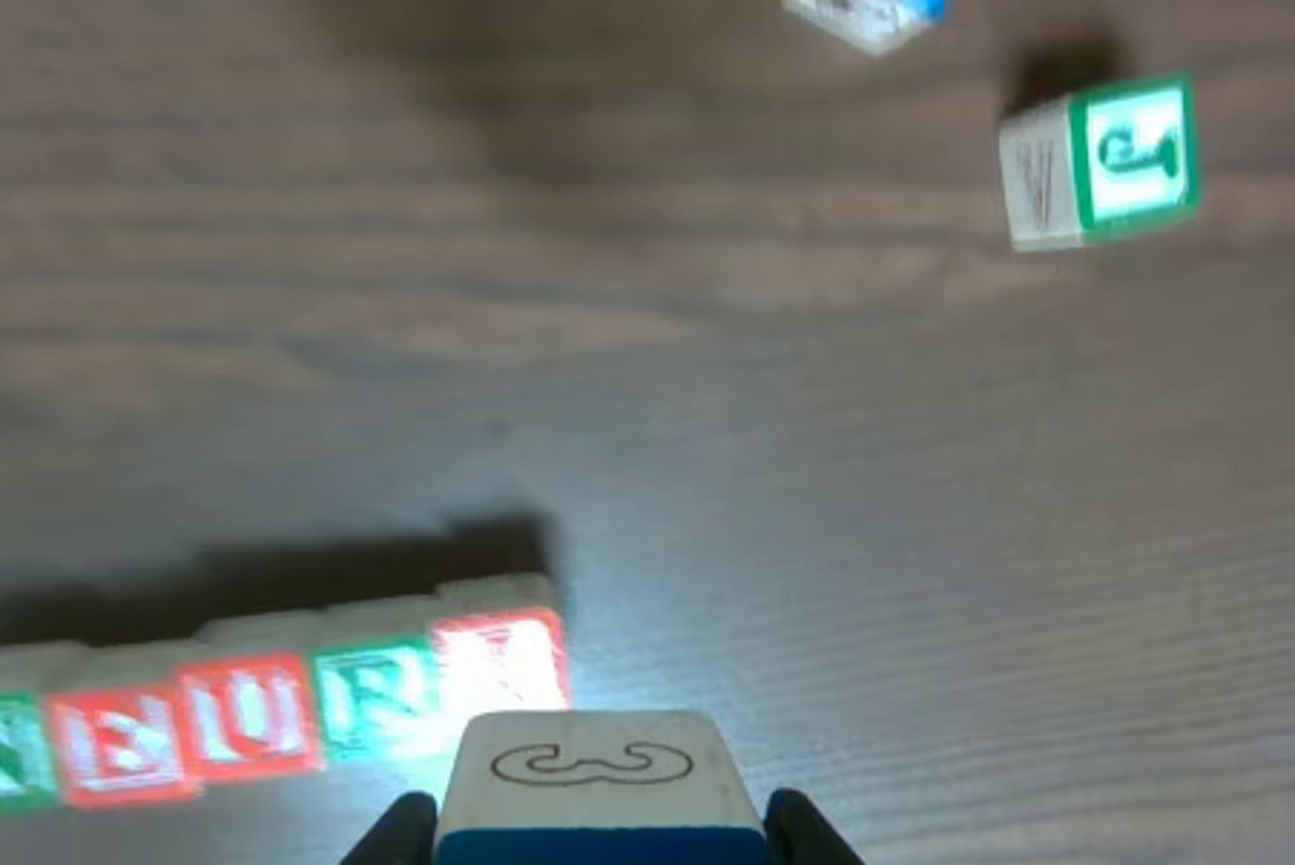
Prompt: is the red-faced cube located at <248, 694> over 0.05 metres wide
Reply YES or NO.
Response: NO

Prompt: Straight-line distance, the red-faced cube located at <248, 694> to the green-faced cube located at <1098, 153>? Reply in plain English.
Response: Somewhere around 0.231 metres.

Prompt: The red-faced cube located at <248, 694> — depth? Reply in plain English.
Response: I'd say 0.218 metres.

